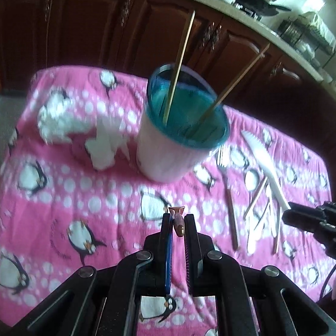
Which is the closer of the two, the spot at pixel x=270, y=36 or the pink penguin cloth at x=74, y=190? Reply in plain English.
Of the spot at pixel x=270, y=36 and the pink penguin cloth at x=74, y=190, the shallower in depth is the pink penguin cloth at x=74, y=190.
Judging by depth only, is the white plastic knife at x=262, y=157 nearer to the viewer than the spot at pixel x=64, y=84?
Yes
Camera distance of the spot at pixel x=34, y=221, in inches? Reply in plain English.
The distance between the lens and the spot at pixel x=34, y=221 is 7.3 in.
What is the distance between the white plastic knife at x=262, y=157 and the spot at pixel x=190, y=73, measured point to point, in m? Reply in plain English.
The distance separating the white plastic knife at x=262, y=157 and the spot at pixel x=190, y=73 is roughly 0.156 m.
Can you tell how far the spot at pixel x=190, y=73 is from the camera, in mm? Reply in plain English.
The spot at pixel x=190, y=73 appears at a camera distance of 242 mm.
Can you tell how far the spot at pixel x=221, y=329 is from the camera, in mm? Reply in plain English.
The spot at pixel x=221, y=329 is at a depth of 42 mm.
